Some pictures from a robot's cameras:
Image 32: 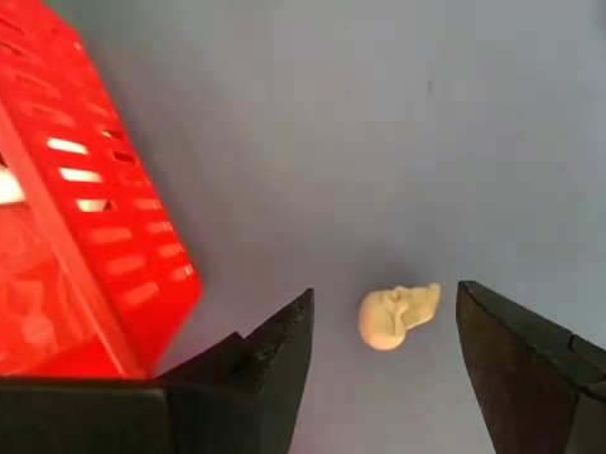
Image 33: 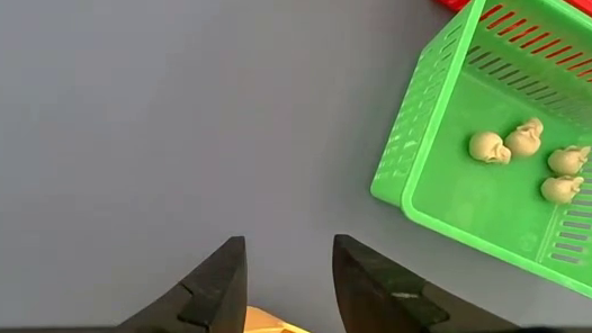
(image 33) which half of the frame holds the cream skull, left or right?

Right

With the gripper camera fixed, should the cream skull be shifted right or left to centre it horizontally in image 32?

Left

